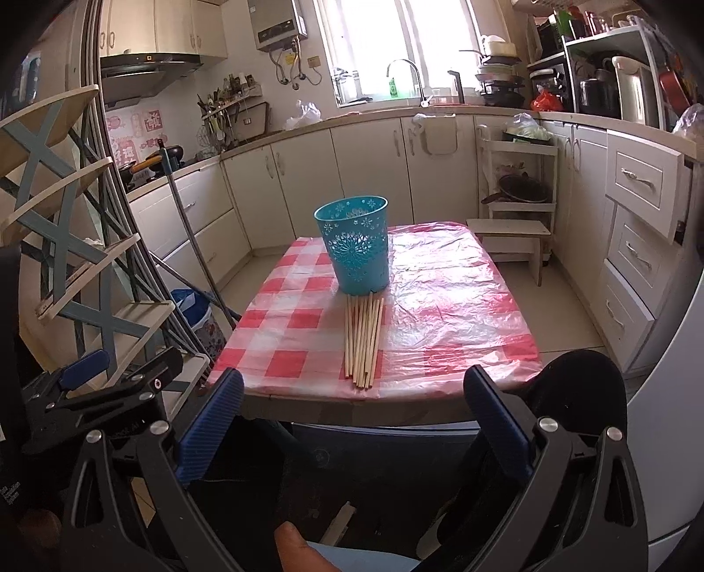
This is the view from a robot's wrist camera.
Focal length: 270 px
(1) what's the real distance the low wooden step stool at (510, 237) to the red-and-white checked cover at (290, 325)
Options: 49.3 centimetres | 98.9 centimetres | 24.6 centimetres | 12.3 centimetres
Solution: 98.9 centimetres
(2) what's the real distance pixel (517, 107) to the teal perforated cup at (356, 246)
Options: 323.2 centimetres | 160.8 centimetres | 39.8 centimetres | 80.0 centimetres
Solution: 160.8 centimetres
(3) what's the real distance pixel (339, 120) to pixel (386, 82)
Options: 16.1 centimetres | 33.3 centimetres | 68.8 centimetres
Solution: 68.8 centimetres
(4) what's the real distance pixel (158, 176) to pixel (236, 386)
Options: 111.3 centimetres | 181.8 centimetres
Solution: 181.8 centimetres
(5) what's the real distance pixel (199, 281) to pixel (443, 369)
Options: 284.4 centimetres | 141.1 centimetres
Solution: 141.1 centimetres
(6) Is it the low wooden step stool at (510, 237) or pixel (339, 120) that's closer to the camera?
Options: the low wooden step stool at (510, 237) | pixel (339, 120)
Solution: the low wooden step stool at (510, 237)
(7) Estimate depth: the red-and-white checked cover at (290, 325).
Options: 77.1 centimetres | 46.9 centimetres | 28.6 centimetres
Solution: 46.9 centimetres
